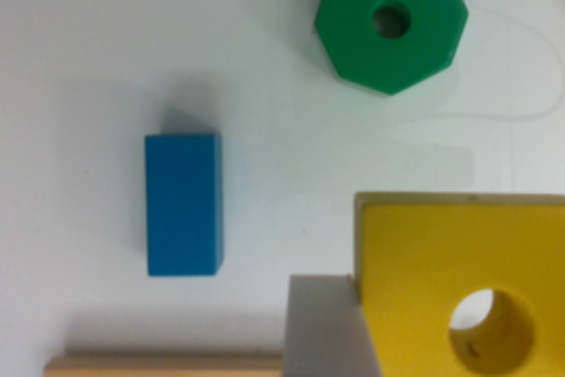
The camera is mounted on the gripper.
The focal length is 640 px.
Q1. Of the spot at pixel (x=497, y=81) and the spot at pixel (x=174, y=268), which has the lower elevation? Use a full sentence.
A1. The one that's lower is the spot at pixel (x=497, y=81).

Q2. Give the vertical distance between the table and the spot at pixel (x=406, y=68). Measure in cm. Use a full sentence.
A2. Measured up from the table, the spot at pixel (x=406, y=68) is at 3.0 centimeters.

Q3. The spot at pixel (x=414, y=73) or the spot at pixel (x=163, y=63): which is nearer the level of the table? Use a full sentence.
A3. The one that's lower is the spot at pixel (x=163, y=63).

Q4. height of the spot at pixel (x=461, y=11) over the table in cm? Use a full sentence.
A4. Measured up from the table, the spot at pixel (x=461, y=11) is at 2.9 centimeters.

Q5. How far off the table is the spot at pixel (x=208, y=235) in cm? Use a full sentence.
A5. Relative to the table, the height of the spot at pixel (x=208, y=235) is 2.7 centimeters.

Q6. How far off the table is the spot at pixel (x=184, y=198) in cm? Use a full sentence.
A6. Measured up from the table, the spot at pixel (x=184, y=198) is at 2.7 centimeters.

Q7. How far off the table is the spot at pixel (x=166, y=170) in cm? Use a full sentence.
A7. The spot at pixel (x=166, y=170) is 2.8 centimeters above the table.

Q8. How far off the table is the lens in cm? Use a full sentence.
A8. The camera is 29.4 centimeters above the table.

